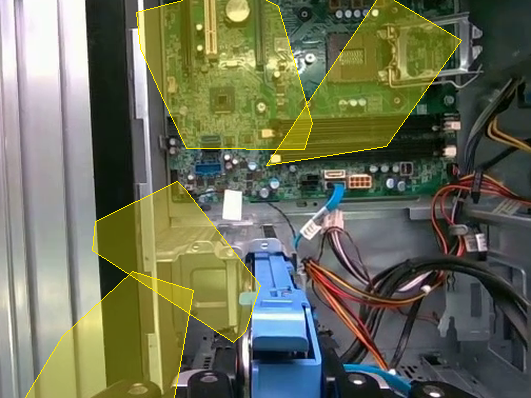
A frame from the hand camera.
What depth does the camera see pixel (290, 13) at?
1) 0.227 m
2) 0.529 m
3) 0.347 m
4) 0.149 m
3
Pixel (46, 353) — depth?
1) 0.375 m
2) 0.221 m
1
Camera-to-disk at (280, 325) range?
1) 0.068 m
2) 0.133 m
2
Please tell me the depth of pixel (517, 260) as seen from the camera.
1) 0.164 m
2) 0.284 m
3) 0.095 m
2
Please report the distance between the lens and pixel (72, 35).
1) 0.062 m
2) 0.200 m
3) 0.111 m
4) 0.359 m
4
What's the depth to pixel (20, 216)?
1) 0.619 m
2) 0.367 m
2
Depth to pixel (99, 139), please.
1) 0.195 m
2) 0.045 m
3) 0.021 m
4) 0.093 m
1
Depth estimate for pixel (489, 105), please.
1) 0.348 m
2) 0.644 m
1
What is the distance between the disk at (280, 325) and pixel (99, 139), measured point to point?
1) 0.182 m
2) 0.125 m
2
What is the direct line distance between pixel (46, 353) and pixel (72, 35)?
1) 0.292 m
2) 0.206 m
1
